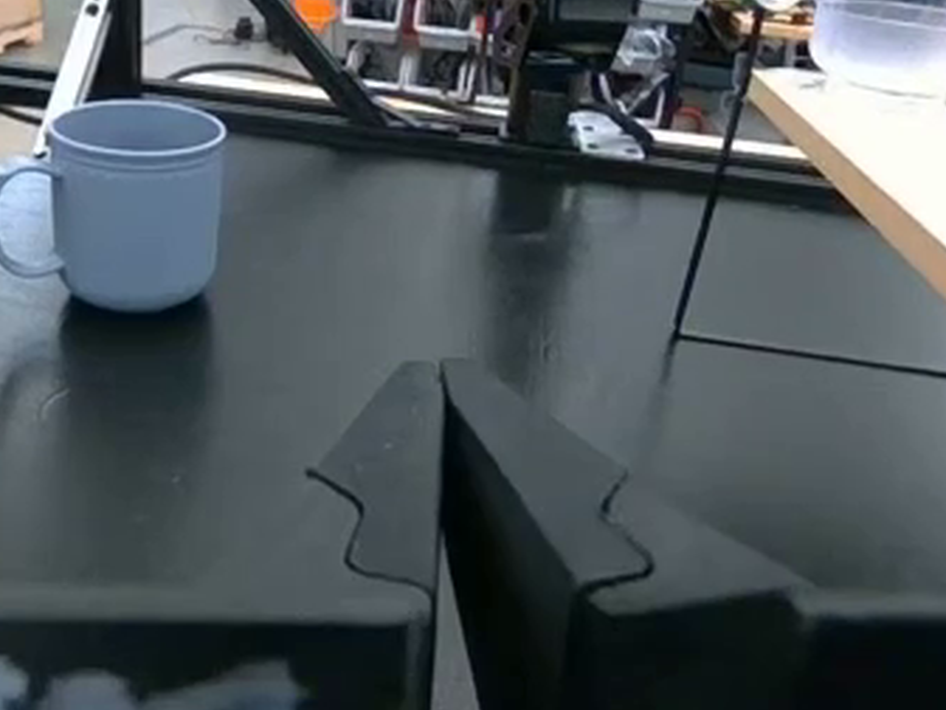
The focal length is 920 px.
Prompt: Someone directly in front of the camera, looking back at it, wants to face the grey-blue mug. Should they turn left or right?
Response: right

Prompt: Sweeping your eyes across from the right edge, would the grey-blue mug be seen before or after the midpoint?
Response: after

